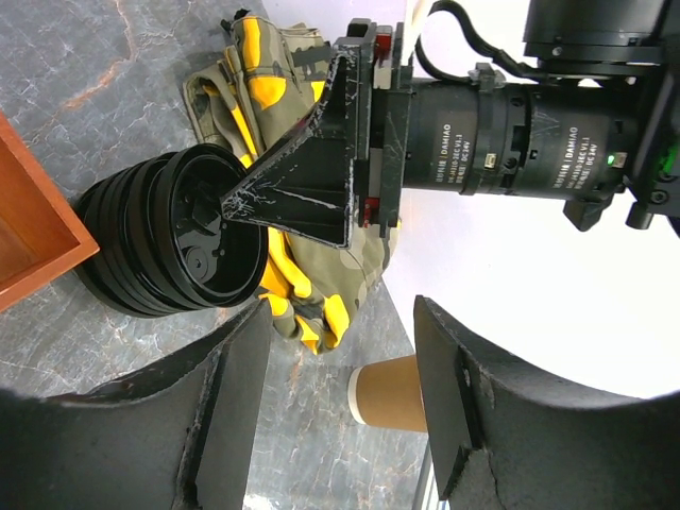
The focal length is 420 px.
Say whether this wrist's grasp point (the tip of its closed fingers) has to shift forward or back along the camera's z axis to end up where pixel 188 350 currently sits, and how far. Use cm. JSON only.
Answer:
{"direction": "back", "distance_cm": 5.3}

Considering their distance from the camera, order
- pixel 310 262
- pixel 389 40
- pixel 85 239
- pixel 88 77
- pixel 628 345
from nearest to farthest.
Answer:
pixel 389 40, pixel 85 239, pixel 88 77, pixel 310 262, pixel 628 345

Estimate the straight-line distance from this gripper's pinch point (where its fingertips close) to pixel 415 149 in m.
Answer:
0.091

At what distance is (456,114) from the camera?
189 mm

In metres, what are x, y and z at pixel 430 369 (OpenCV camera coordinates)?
(0.024, 0.032, 0.119)

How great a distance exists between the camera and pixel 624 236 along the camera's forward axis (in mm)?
491

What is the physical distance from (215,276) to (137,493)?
0.187 m

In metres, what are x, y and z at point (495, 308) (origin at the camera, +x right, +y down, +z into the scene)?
(0.216, 0.075, 0.601)

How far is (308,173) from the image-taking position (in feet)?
0.686

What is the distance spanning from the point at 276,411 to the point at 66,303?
0.188 meters

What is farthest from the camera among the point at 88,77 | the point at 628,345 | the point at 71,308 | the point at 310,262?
the point at 628,345

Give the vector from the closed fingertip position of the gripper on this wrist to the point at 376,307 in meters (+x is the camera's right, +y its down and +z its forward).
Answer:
(0.042, 0.048, 0.400)

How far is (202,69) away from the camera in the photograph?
1.171 ft

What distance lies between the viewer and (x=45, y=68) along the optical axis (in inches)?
9.60

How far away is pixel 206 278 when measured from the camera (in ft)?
0.772

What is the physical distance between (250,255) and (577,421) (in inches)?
9.08

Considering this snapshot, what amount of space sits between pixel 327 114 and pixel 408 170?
4.9cm

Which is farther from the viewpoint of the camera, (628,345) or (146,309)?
(628,345)

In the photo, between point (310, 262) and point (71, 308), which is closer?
point (71, 308)

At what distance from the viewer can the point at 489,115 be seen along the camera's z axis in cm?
18.7

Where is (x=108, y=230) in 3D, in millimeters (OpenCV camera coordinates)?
(-117, -13, 203)

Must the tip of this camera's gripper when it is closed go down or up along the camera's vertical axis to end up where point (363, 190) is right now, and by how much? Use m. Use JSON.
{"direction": "up", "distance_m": 0.052}

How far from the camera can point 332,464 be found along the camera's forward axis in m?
0.399

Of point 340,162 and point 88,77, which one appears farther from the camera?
point 88,77

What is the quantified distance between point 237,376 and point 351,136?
11.7cm

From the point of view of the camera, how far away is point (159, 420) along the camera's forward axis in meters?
0.062

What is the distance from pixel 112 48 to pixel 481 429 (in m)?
0.331
